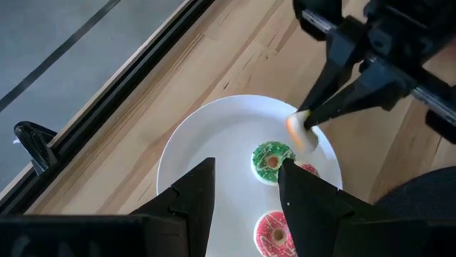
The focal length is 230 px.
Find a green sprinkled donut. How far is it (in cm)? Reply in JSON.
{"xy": [271, 160], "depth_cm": 26.9}
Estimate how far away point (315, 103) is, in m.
0.206
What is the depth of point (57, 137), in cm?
30.0
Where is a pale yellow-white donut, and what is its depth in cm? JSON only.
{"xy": [301, 133], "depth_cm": 20.8}
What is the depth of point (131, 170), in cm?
29.0
